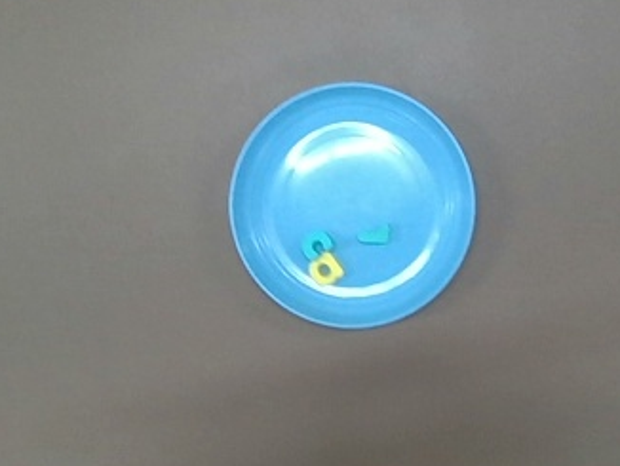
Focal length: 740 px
depth from camera for the blue plate seen at column 398, row 139
604 millimeters
how far is it the spot at column 542, row 73 to the blue plate seen at column 398, row 139
131 millimeters
Looking at this photo, what's the depth of the spot at column 234, row 430?
637 millimeters
